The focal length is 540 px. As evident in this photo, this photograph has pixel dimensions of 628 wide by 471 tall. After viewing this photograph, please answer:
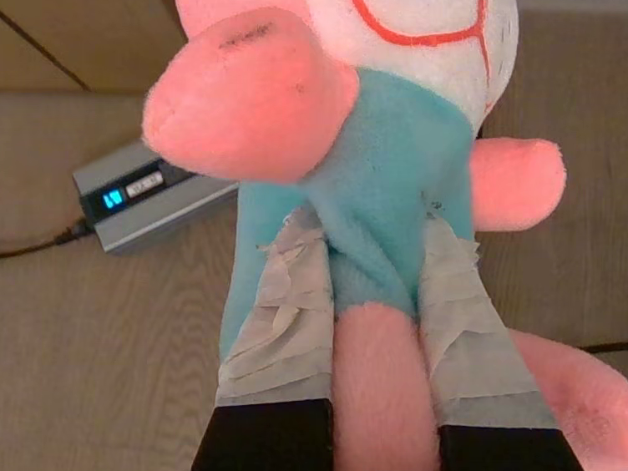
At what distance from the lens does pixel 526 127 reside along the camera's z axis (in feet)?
2.131

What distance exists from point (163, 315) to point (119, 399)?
0.362 feet

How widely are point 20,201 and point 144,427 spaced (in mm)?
316

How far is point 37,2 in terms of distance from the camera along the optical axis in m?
0.471

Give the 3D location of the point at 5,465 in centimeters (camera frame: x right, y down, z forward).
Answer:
(-36.6, 27.2, 63.3)

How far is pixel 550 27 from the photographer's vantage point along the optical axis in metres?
0.670

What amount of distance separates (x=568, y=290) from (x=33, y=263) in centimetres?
63.6

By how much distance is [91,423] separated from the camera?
632 millimetres

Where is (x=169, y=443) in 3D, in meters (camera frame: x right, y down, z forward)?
(-0.168, 0.242, 0.626)

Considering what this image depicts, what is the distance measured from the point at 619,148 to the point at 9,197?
2.435 feet

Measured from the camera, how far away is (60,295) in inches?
25.69

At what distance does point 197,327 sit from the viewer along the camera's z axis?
2.098 ft

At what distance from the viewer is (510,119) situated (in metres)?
0.656

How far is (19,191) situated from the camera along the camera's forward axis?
0.672m

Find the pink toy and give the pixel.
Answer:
[376, 145]
